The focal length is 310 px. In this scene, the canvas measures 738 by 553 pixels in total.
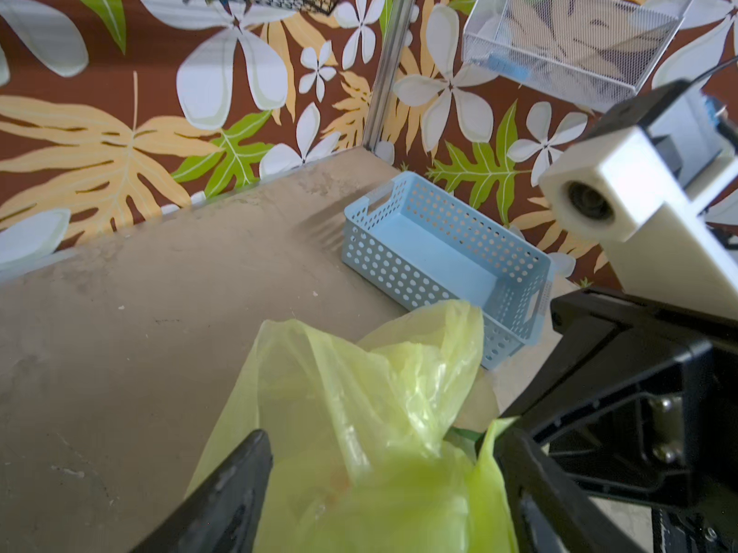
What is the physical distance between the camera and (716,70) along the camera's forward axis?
395 mm

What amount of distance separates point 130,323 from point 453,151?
669 mm

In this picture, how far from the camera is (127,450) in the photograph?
0.278 m

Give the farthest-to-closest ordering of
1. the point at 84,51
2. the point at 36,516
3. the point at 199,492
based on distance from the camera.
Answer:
1. the point at 84,51
2. the point at 36,516
3. the point at 199,492

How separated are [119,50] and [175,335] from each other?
0.959 feet

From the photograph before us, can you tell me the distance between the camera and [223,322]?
1.227 feet

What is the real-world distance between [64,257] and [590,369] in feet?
1.703

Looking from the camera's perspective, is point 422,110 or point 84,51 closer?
point 84,51

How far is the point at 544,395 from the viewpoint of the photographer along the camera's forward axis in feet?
0.402

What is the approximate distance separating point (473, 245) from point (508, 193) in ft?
0.693

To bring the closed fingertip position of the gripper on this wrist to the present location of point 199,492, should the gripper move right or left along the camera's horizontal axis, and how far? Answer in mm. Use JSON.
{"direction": "left", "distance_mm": 43}

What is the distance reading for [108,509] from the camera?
0.824ft

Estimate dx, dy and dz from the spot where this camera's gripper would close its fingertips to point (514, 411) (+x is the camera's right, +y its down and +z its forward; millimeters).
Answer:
(54, 3, 29)

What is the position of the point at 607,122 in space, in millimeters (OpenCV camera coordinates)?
(89, -54, 110)

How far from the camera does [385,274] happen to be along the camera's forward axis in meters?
0.439

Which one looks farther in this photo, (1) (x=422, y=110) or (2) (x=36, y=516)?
(1) (x=422, y=110)

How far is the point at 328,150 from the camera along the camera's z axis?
72.6 centimetres

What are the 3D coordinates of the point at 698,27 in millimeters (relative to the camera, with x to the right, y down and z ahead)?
(473, -334, 411)

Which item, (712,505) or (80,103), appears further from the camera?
(80,103)

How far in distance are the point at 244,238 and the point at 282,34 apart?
0.299 m

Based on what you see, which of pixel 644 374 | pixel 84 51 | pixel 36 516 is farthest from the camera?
pixel 84 51

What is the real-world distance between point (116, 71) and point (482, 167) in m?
0.633

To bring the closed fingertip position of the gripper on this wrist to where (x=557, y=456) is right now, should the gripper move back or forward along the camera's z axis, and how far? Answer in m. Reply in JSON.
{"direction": "forward", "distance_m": 0.032}

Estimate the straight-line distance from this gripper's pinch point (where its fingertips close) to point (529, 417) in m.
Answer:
0.062

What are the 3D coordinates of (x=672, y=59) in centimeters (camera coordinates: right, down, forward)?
(46.2, -30.9, 43.8)

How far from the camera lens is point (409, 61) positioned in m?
0.689

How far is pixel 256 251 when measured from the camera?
1.509 ft
